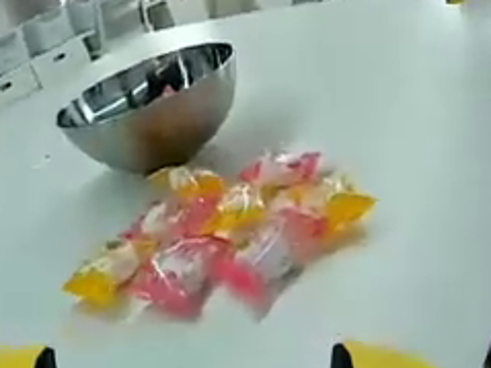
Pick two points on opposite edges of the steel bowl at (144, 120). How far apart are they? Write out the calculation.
Real size: about 15.7 cm
Edge pixels: (74, 141), (234, 88)
Apparent size = sqrt((234 - 74)^2 + (141 - 88)^2) = 169 px
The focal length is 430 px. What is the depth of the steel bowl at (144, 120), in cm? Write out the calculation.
Distance from the camera = focal length * real size / apparent size = 430 * 15.7 / 169 = 39.9 cm
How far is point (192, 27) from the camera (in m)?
1.232
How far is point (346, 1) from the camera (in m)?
0.880
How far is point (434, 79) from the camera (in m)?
0.408
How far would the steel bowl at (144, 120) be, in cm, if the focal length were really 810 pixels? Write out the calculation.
Distance from the camera = focal length * real size / apparent size = 810 * 15.7 / 169 = 75.2 cm
